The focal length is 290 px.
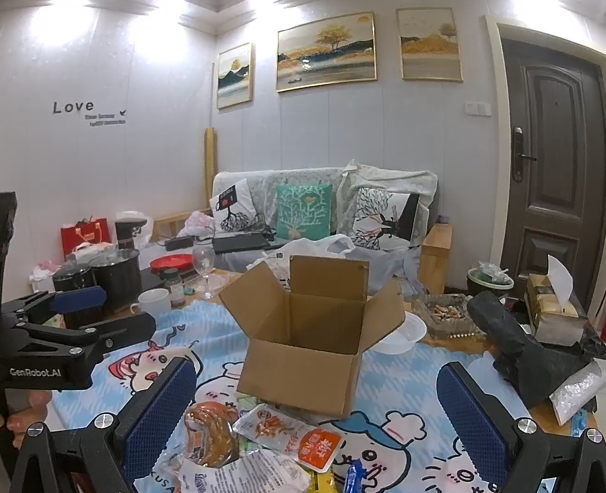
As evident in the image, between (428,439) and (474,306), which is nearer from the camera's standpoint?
(428,439)

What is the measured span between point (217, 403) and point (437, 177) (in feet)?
5.360

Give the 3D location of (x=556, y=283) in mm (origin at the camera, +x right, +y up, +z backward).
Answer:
(450, -49, -358)

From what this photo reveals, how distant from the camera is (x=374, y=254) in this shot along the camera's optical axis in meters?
1.525

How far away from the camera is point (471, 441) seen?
69mm

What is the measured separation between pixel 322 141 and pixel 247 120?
0.737 metres

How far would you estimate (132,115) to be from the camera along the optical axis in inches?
67.32

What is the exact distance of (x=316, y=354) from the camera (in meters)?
0.315

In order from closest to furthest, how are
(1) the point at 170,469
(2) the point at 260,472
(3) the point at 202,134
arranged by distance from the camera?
1. (2) the point at 260,472
2. (1) the point at 170,469
3. (3) the point at 202,134

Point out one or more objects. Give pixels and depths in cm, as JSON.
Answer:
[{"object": "snack packets", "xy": [269, 456], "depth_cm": 20.8}]

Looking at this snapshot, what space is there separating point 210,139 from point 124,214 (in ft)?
3.617

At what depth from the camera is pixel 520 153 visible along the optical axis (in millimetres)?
1462

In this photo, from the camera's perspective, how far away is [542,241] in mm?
1501

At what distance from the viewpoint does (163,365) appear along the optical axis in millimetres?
445

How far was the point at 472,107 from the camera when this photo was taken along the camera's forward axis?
1.410m

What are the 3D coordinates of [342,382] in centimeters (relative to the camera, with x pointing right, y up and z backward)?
(4.3, -14.9, -28.7)

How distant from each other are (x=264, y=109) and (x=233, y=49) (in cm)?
79.9

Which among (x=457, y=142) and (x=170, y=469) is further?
(x=457, y=142)
